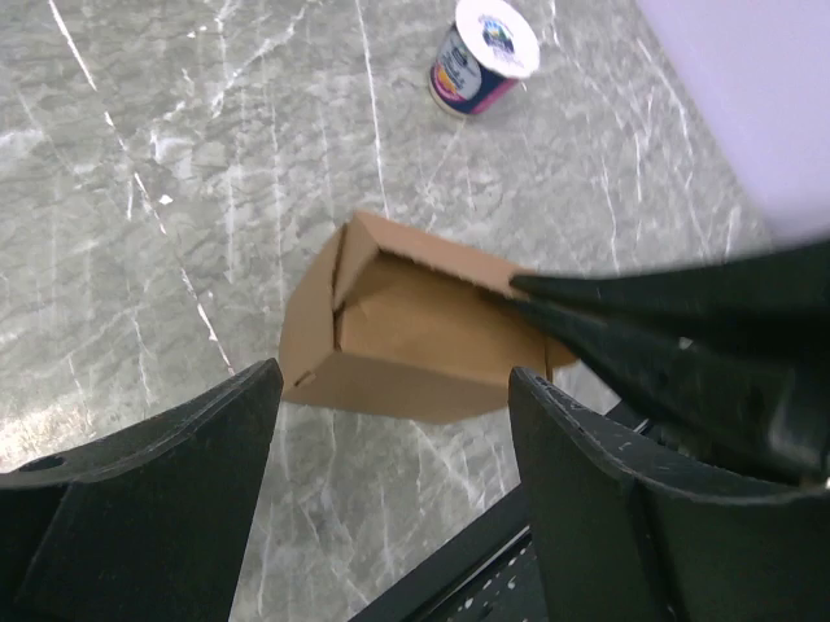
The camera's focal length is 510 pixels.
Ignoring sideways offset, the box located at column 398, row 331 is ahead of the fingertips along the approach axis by 4.9 centimetres.
